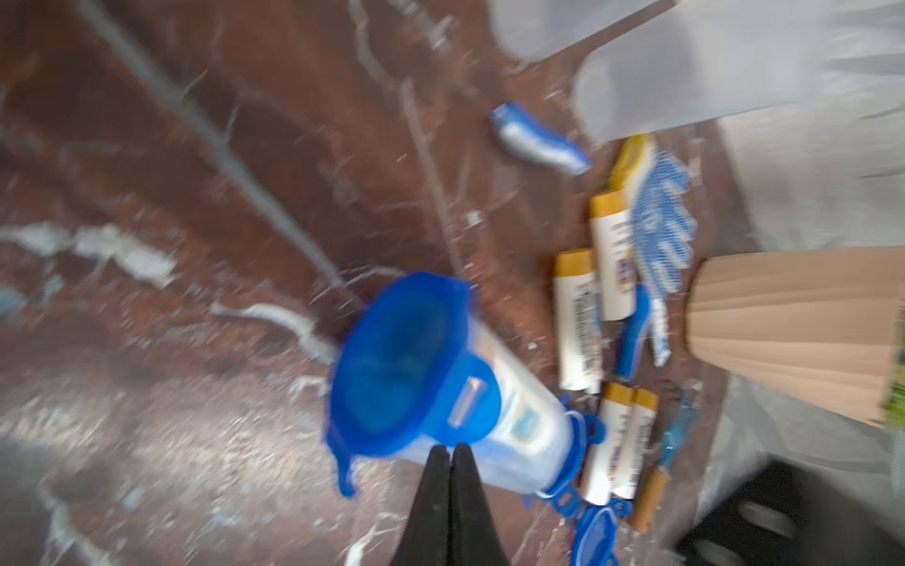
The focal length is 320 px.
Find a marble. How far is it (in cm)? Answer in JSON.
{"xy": [275, 136], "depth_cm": 15.5}
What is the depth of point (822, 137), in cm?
47.3
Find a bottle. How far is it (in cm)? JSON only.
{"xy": [611, 217], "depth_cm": 29.4}
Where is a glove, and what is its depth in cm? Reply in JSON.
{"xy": [664, 227], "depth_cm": 39.2}
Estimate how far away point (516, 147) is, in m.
0.237
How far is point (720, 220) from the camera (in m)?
0.521
